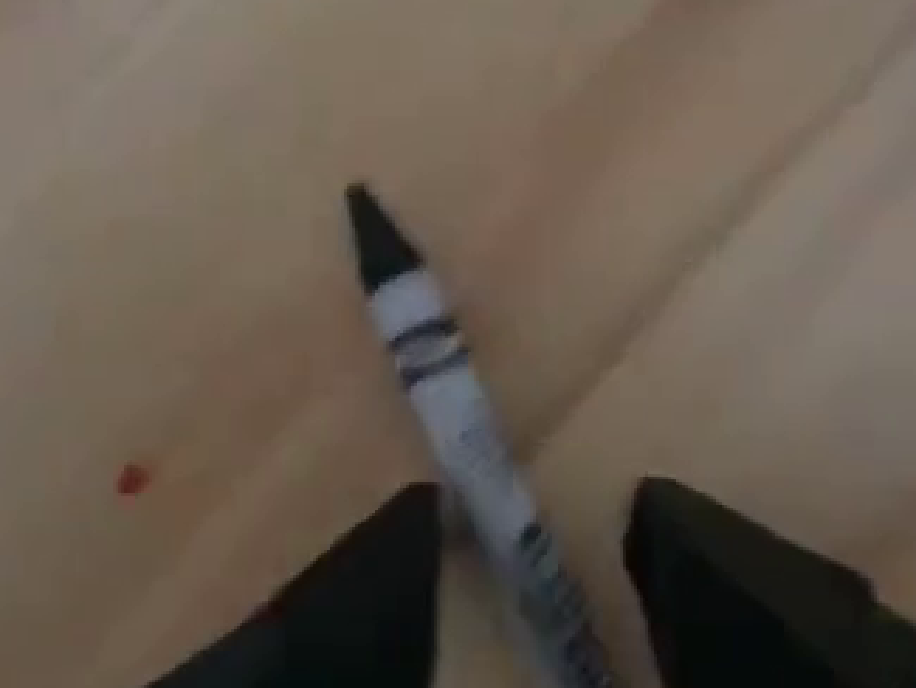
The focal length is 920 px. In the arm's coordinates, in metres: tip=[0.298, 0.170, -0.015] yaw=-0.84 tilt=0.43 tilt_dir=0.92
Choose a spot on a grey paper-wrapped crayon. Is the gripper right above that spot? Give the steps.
Grey paper-wrapped crayon: at (483, 466)
Going straight down, the gripper lands at: (558, 531)
Gap right in the image ≈ -0.008 m
Gap up in the image ≈ 0.008 m
Image right, in the arm's axes = (cos(yaw), sin(yaw)) = (cos(-0.84), sin(-0.84)) = (0.667, -0.745)
Image up, in the arm's axes = (-sin(yaw), cos(yaw)) = (0.745, 0.667)
Move = gap right * image right + gap up * image up = -0.008 * (0.667, -0.745) + 0.008 * (0.745, 0.667) = (0.001, 0.011) m
Target = tip + move = (0.298, 0.170) + (0.001, 0.011) = (0.299, 0.181) m
Length of the move = sqrt(0.001^2 + 0.011^2) = 0.011 m
Lined up (within 0.02 m)? 0.011 < 0.02, so yes
